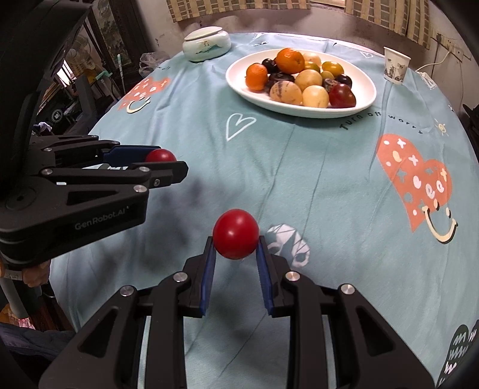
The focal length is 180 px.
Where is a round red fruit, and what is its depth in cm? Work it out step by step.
Location: (236, 230)
Opposite edges: (235, 209), (235, 259)
Span in pixels = 259 - 209 = 50 px
Real span ≈ 3.1 cm
Distance = focal length · real span / span in pixels = 180 · 3.1 / 50 = 11.2 cm
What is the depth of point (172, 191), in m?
0.202
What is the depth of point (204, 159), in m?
0.216
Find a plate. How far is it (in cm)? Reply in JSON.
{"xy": [365, 92], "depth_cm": 21.0}
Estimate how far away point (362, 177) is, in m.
0.167
